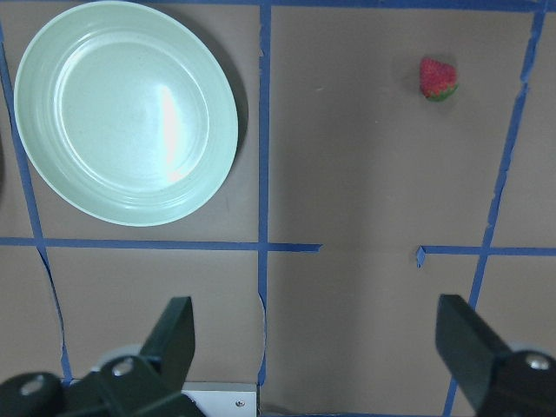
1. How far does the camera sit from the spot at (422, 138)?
Approximately 15.4 inches.
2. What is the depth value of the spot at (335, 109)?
Approximately 15.0 inches.
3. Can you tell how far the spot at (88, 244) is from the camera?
Approximately 17.1 inches.
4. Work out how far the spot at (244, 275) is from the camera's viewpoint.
Approximately 17.7 inches.
